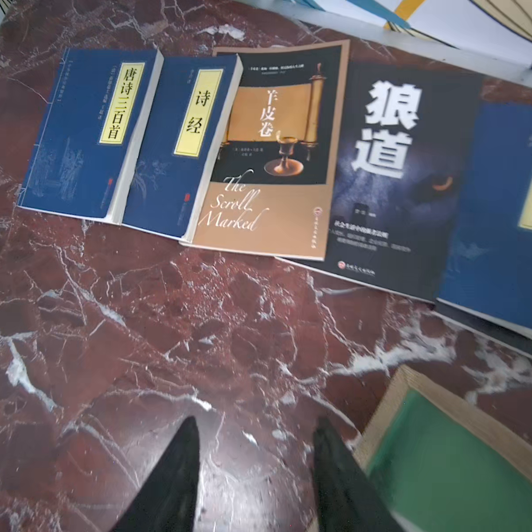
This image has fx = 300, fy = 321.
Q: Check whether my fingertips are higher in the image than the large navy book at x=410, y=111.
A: No.
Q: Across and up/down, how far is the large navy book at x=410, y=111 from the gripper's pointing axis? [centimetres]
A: Right: 15.1 cm and up: 8.0 cm.
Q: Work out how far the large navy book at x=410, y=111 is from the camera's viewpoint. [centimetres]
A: 29.2 cm.
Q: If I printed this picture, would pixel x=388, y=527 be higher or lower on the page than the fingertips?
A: Lower.
